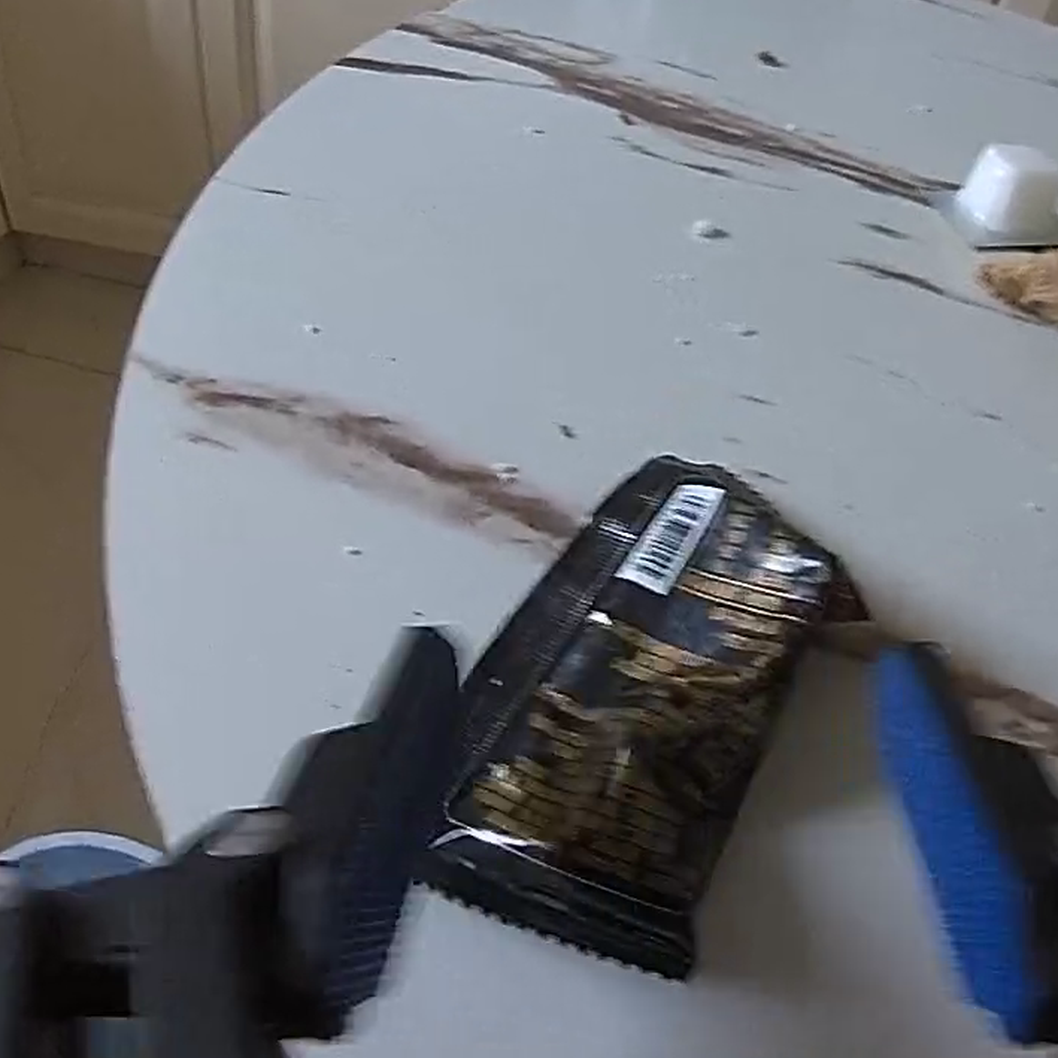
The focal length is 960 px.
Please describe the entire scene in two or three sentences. A pale table with a curved edge and brown, marble-like veining fills most of the view, and a glossy black packet bearing a barcode label lies on it between the two fingers of a gripper. A white object and a light brown item are partly visible at the right edge. Cream-coloured panelling and a beige tiled floor can be seen on the left, with part of a round, blue and white object at the lower left.
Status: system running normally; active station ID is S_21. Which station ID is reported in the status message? Station ID S_21.
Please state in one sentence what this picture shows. The picture shows a gripper positioned around a dark, shiny packet with a white barcode label on a pale table with brown veining.
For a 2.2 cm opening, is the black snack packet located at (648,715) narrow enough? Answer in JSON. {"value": false}
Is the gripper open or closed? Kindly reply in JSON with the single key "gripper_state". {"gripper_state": "open"}
